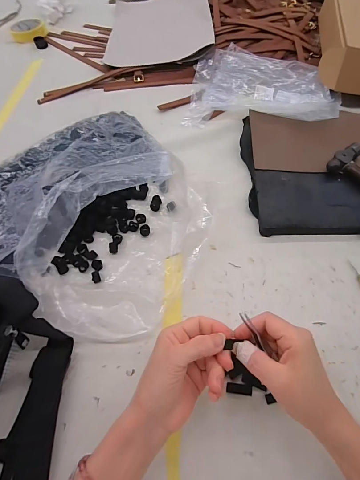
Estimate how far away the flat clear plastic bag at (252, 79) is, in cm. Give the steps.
Edge pixels: (189, 104), (340, 99)
Physical span ≈ 32.4 cm
Apparent span = sqrt((340 - 189)^2 + (104 - 99)^2) = 151 px
Focal length ≈ 280 px
Distance from the camera = focal length * physical span / apparent span = 280 * 32.4 / 151 = 60.1 cm
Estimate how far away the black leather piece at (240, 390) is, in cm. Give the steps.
Edge pixels: (226, 386), (252, 390)
Physical span ≈ 3.0 cm
Apparent span = sqrt((252 - 226)^2 + (390 - 386)^2) = 26 px
Distance from the camera = focal length * physical span / apparent span = 280 * 3.0 / 26 = 32.3 cm
